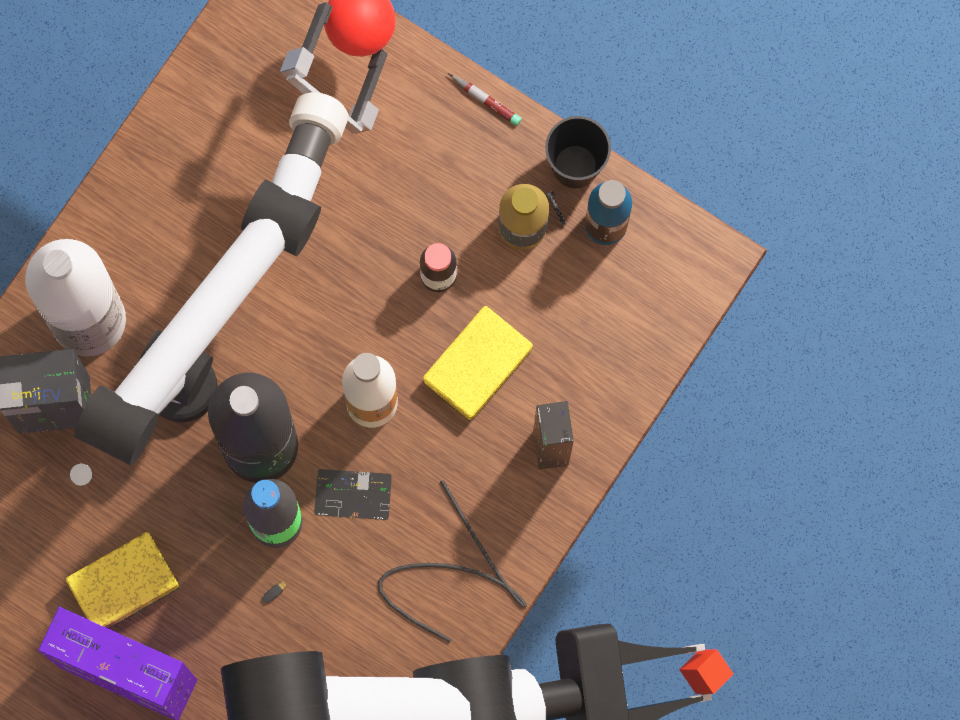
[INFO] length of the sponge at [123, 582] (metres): 0.1
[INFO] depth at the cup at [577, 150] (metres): 4.0
